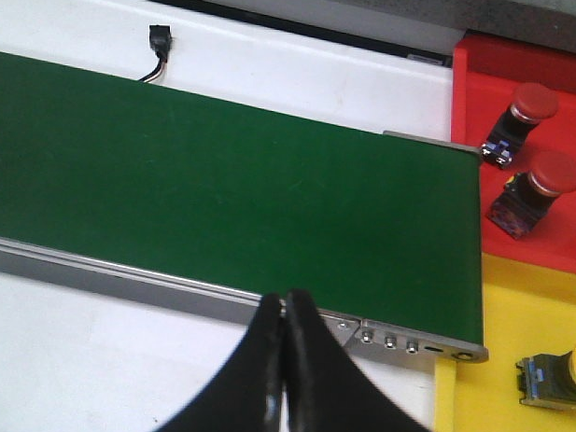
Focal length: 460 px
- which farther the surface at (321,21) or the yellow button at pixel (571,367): the surface at (321,21)
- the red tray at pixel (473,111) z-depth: 46.9 cm
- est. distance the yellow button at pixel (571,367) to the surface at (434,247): 10.4 cm
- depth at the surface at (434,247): 31.4 cm
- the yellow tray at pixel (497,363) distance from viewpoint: 34.7 cm
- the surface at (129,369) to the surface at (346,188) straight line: 19.8 cm
